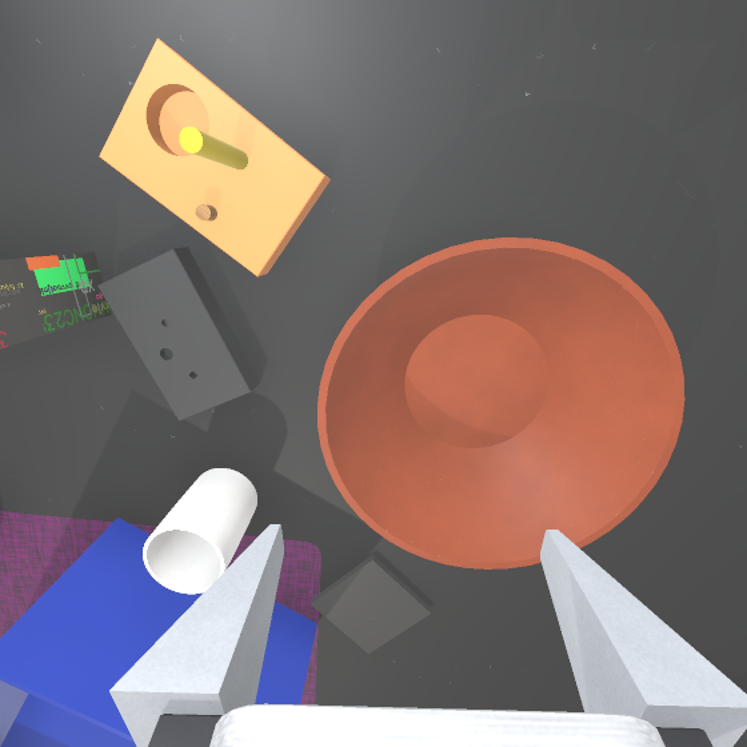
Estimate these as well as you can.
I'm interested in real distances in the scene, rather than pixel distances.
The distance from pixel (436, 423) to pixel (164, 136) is 210 mm.
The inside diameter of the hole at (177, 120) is 30 mm.
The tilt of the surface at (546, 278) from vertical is 34 deg.
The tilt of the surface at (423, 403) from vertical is 90 deg.
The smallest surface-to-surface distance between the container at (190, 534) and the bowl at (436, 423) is 74 mm.
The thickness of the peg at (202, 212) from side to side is 7 mm.
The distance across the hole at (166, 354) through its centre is 7 mm.
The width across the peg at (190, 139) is 9 mm.
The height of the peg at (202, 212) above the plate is 8 mm.
